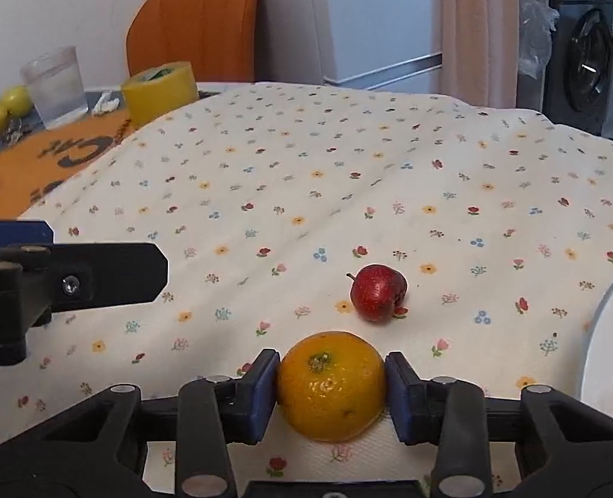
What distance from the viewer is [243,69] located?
905mm

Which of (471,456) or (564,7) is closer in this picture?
(471,456)

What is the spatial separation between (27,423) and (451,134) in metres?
0.32

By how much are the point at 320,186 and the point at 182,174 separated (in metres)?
0.12

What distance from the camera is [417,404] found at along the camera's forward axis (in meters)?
0.09

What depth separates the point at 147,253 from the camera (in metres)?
0.13

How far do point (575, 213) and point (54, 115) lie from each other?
2.022ft

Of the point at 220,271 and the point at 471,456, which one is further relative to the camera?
the point at 220,271

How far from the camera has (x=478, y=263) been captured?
0.21 m

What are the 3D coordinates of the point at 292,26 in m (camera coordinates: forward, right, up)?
(0.891, -0.037, 0.498)

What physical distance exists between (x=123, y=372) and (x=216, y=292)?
6.3 cm

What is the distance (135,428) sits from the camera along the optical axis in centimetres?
7.8

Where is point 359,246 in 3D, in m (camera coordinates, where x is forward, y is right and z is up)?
(0.230, 0.028, 0.001)

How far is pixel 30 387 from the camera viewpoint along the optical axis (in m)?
0.19

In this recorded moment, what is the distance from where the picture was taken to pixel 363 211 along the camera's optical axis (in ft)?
0.79

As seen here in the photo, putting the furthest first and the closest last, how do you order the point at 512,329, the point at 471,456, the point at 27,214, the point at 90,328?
the point at 27,214 → the point at 90,328 → the point at 512,329 → the point at 471,456

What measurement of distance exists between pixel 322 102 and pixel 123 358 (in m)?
0.30

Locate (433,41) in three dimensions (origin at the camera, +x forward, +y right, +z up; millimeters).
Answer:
(970, 308, 518)

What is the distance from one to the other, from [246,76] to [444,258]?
827 mm

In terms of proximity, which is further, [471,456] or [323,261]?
[323,261]

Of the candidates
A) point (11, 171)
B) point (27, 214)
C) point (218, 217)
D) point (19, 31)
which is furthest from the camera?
point (19, 31)

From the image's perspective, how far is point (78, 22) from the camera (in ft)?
3.19

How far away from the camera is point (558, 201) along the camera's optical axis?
227mm
